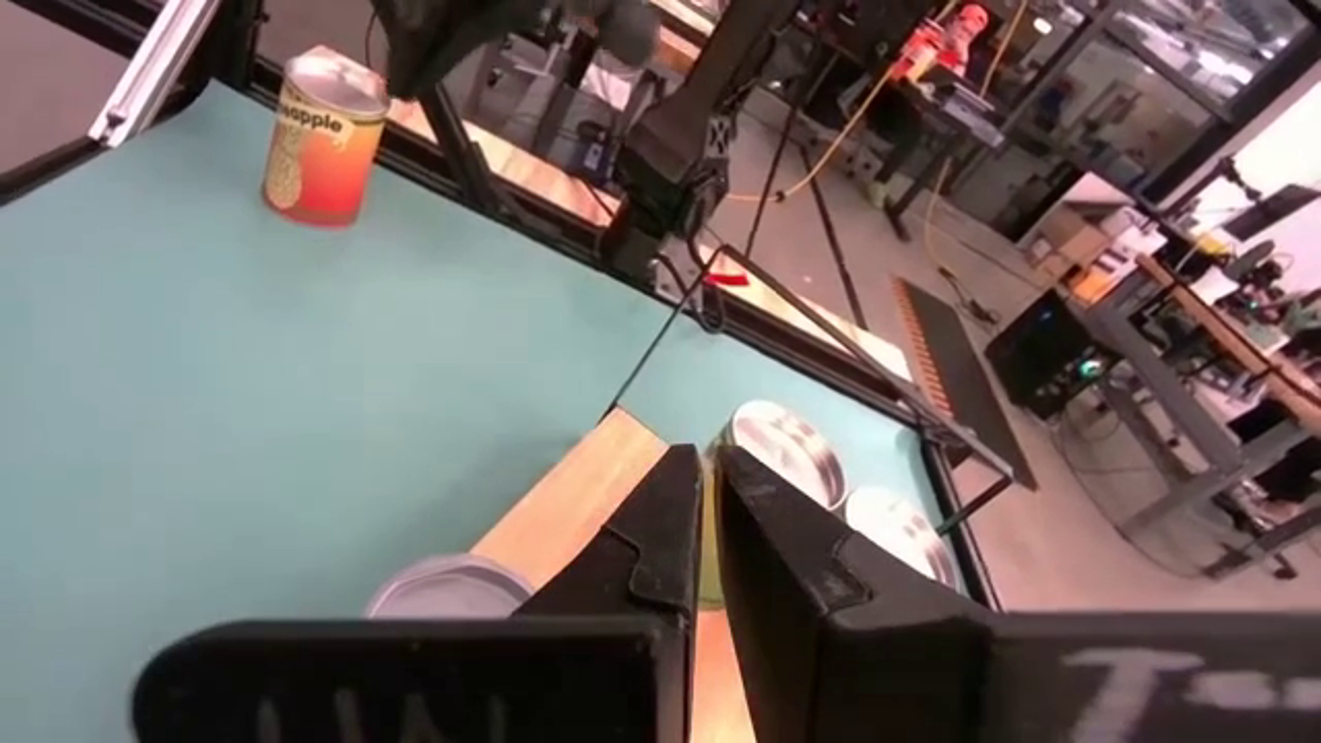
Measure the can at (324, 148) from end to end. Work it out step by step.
True span ≈ 11.6 cm
Edges: (309, 224), (342, 60)
Span in pixels = √((342 - 309)² + (224 - 60)²) = 167 px
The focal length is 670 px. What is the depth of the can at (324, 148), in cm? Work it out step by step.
Depth = focal length · true span / span in pixels = 670 · 11.6 / 167 = 46.5 cm
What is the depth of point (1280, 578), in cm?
344.5
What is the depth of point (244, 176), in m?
0.48
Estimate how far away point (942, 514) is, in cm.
63.7
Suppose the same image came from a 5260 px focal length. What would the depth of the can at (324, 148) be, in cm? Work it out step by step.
Depth = focal length · true span / span in pixels = 5260 · 11.6 / 167 = 365.4 cm
